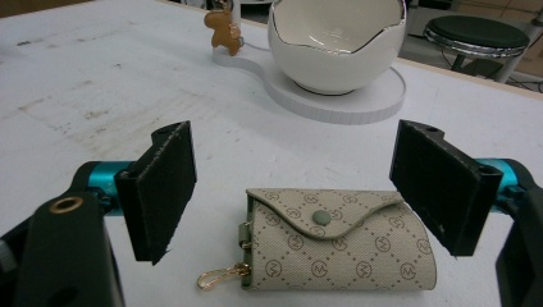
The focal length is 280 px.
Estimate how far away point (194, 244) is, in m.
0.175
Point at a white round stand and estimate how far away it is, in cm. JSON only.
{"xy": [364, 106], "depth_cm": 28.6}
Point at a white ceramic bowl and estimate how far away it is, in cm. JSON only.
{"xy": [336, 37], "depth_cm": 33.2}
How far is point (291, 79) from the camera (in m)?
0.324
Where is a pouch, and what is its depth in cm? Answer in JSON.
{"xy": [328, 239], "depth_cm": 15.2}
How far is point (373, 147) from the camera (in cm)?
25.7
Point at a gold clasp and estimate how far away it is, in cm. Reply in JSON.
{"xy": [240, 270], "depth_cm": 15.6}
